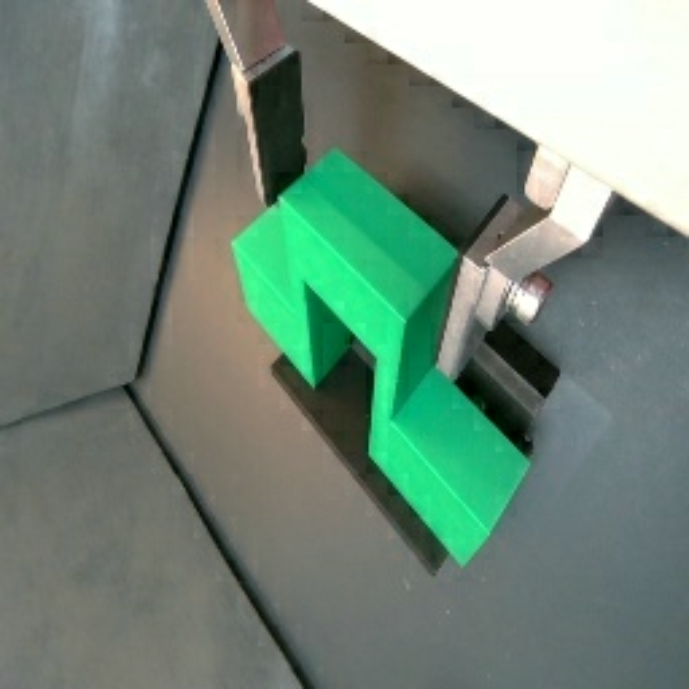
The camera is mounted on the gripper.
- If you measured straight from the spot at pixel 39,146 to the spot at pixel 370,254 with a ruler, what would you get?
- roughly 28.7 centimeters
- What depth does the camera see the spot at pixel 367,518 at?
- roughly 25.8 centimeters
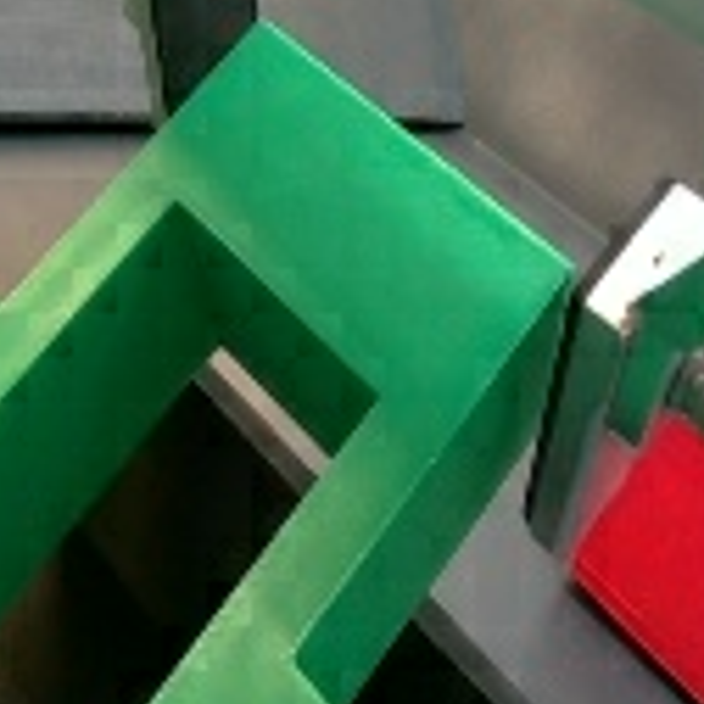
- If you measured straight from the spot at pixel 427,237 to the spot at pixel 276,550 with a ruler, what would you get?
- roughly 4.0 centimeters
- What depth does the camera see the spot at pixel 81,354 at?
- roughly 12.9 centimeters
